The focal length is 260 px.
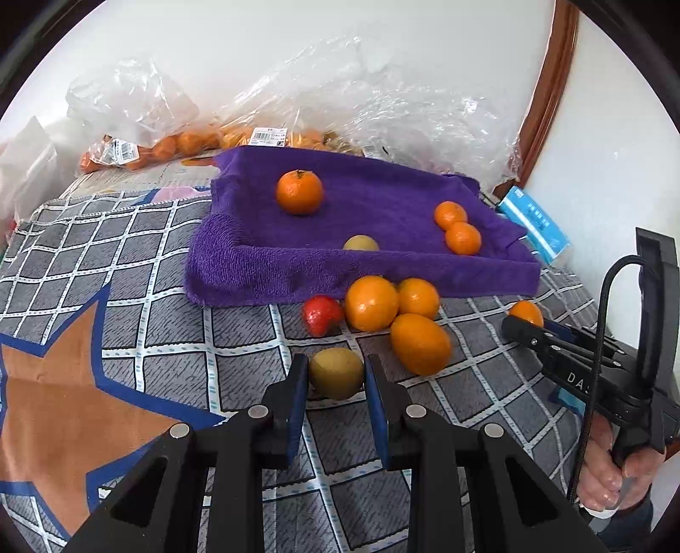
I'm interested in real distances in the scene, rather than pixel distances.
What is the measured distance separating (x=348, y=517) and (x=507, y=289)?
0.805ft

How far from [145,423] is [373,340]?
0.447 feet

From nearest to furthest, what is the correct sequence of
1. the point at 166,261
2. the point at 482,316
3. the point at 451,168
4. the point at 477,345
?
the point at 166,261
the point at 477,345
the point at 482,316
the point at 451,168

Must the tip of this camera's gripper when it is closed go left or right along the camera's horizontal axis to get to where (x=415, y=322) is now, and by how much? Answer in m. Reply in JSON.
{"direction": "right", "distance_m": 0.046}

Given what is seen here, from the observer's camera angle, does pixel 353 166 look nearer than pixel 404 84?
Yes

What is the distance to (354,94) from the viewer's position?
333 mm

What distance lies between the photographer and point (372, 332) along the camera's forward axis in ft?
0.530

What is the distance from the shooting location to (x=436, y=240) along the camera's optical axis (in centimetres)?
25.7

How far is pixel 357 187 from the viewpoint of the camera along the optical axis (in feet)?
0.999

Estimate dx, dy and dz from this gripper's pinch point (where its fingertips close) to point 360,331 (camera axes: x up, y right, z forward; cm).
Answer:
(1.3, 1.6, 3.0)

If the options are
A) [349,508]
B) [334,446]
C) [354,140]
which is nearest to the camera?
[349,508]

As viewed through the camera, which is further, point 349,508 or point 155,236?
point 155,236

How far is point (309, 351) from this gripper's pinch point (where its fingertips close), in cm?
1.8

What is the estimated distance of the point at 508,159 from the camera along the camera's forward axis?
424 mm

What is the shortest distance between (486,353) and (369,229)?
0.151m

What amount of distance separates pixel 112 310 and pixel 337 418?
0.484 feet

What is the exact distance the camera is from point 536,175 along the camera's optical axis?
1.639 ft

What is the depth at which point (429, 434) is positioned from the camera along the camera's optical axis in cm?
6.5

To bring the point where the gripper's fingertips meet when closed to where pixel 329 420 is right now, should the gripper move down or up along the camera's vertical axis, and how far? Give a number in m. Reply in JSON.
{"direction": "down", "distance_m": 0.025}

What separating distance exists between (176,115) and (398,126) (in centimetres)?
32.0

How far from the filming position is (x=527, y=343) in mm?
156

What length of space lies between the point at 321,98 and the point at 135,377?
426 millimetres

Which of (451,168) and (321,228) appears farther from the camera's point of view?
(451,168)

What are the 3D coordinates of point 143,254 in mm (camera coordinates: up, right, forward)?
(32, -145, 157)

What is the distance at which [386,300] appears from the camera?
0.150 metres

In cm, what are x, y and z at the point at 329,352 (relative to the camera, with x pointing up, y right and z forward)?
(-2.5, -0.3, 11.4)

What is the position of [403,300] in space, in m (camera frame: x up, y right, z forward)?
(-0.003, 0.043, 0.162)
